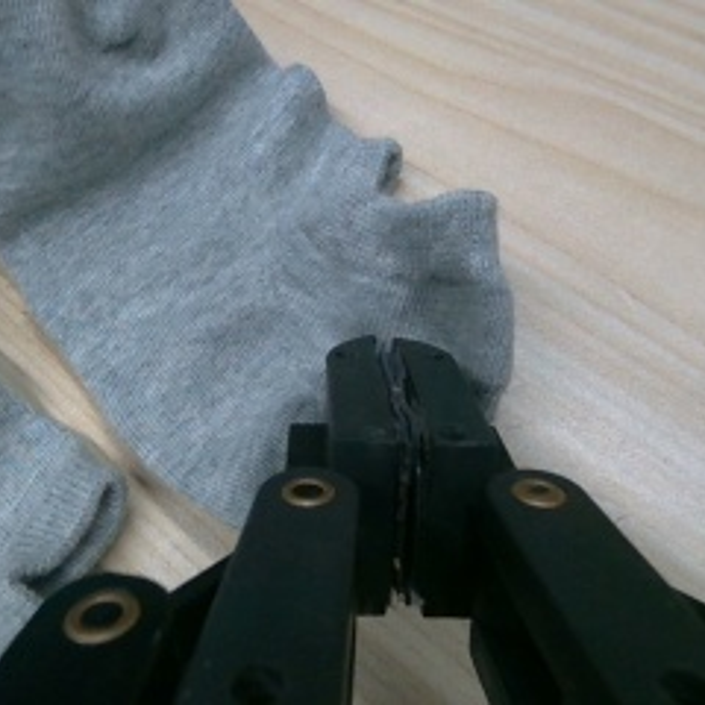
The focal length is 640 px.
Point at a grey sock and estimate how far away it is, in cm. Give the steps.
Pixel: (210, 242)
Endpoints: (29, 299), (319, 89)
Size in pixels = √((319 - 29)² + (299 - 89)²) = 358 px
True size ≈ 7.1 cm
Depth = focal length · true size / size in pixels = 640 · 7.1 / 358 = 12.7 cm
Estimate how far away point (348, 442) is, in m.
0.07
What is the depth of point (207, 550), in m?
0.10
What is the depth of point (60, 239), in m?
0.12
